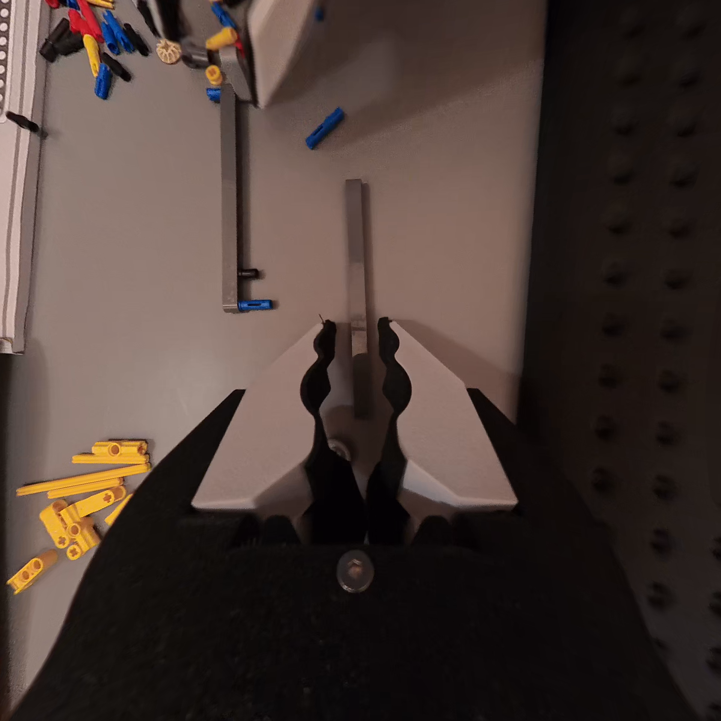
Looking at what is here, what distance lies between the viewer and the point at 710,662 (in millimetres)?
120

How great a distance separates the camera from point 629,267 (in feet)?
0.418

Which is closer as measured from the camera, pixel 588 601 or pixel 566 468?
pixel 588 601

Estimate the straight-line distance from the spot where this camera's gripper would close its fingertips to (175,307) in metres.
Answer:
0.099

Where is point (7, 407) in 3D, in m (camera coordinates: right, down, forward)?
(-0.191, 0.025, 0.164)

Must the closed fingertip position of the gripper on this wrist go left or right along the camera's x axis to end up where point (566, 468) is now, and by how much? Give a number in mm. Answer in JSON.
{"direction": "right", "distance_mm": 87}

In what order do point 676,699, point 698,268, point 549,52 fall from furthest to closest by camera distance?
point 549,52, point 698,268, point 676,699

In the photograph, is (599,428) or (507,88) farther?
(507,88)

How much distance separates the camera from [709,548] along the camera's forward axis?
12.1cm

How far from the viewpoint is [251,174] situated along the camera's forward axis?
0.525 feet

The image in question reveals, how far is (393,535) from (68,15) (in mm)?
325

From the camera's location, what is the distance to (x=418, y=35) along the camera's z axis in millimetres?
157

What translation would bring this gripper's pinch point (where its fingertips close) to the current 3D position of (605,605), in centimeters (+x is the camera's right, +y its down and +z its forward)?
(4.0, 5.4, -10.3)

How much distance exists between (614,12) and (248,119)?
0.571 ft

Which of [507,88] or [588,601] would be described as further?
[507,88]

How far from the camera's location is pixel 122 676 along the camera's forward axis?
0.039m

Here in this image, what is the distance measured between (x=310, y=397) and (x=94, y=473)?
0.144 metres

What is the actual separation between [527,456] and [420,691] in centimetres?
5.2

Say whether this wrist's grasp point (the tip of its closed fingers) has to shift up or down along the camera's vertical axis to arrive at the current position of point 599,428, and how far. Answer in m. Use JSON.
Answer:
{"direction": "down", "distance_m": 0.043}

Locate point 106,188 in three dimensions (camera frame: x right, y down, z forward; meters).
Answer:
(-0.138, -0.093, 0.165)

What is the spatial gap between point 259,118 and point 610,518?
25.2cm

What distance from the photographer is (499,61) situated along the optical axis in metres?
0.154

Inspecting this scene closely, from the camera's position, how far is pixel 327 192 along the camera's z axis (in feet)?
0.516

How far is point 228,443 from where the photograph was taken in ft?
0.252

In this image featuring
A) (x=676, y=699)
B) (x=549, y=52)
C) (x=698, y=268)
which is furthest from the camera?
(x=549, y=52)

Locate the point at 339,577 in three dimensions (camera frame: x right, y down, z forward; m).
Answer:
(-0.003, 0.035, 0.049)
